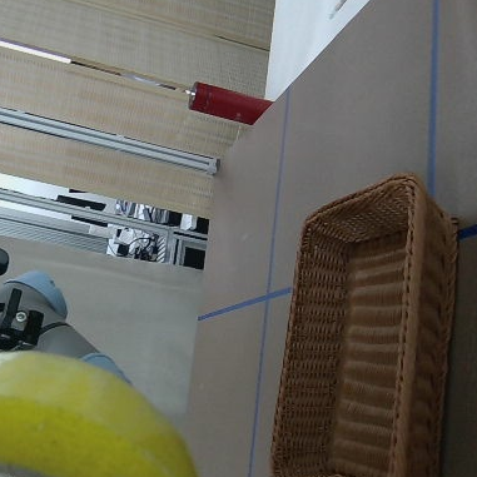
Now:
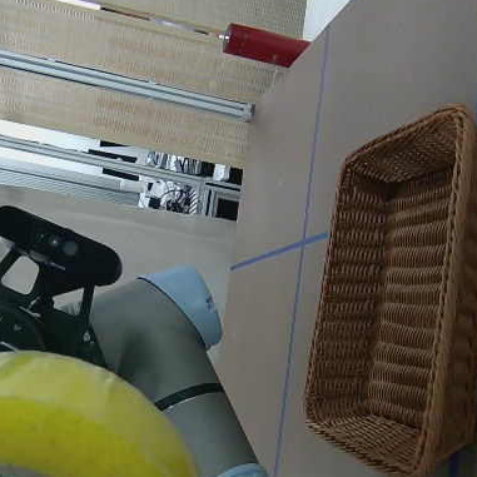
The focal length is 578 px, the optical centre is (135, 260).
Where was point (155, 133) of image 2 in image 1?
[124, 182]
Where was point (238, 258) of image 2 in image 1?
[205, 309]
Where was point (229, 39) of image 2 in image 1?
[195, 96]
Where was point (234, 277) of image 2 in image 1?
[202, 328]
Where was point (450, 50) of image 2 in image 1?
[402, 119]
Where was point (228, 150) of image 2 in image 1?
[195, 201]
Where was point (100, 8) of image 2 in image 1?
[70, 61]
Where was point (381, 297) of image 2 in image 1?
[343, 354]
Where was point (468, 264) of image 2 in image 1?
[425, 327]
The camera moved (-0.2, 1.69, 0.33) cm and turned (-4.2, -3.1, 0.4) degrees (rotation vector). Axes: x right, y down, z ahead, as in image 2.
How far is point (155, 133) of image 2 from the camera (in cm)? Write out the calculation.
In image 1: (124, 182)
Lens distortion: small
Without the rotation = (124, 182) rotated by (4.2, 3.1, -0.4) degrees = (155, 138)
Parallax in y = 138 - 133 = 5 px, too small to triangulate
Depth ≈ 178.1 cm
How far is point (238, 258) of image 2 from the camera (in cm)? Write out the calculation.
In image 1: (205, 309)
Lens distortion: small
Without the rotation = (205, 309) rotated by (4.2, 3.1, -0.4) degrees = (237, 266)
Parallax in y = 266 - 258 = 8 px, too small to triangulate
Depth ≈ 130.8 cm
